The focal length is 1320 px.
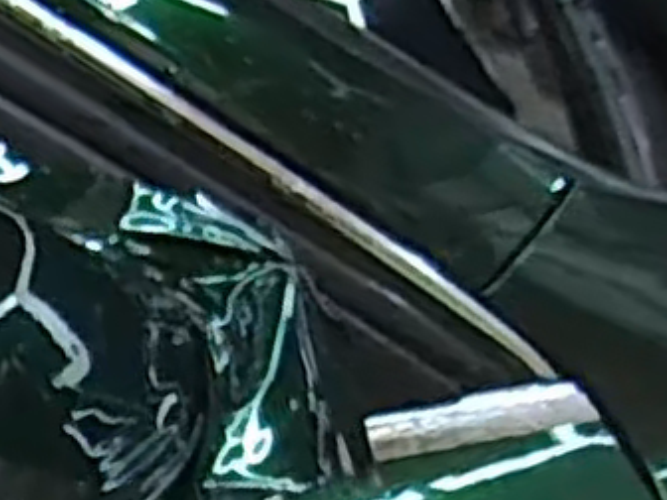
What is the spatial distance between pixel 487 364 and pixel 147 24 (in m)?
0.215

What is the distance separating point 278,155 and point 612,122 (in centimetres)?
27.0

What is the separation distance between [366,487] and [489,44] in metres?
0.390

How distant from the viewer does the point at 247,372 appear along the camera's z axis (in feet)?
1.458

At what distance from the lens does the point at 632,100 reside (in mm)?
729

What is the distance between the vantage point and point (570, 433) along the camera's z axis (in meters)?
0.580

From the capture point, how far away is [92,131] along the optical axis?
48.1cm

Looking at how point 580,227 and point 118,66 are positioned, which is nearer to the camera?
point 118,66

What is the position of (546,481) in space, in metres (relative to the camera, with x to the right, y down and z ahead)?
(0.088, 0.097, 0.580)

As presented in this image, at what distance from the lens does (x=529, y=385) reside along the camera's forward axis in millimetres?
594

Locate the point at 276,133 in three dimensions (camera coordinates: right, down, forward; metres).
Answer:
(-0.022, -0.045, 0.512)

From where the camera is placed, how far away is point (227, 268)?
0.466 meters

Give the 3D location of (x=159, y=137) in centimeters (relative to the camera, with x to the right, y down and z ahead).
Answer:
(-6.5, -4.2, 48.8)

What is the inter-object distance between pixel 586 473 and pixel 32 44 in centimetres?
29.6

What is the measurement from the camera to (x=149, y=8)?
1.574 ft

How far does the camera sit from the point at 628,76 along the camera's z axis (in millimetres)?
746

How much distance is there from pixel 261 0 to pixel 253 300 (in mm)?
122

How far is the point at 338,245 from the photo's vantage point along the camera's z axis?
1.751ft

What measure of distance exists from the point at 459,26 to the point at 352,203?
0.394 m
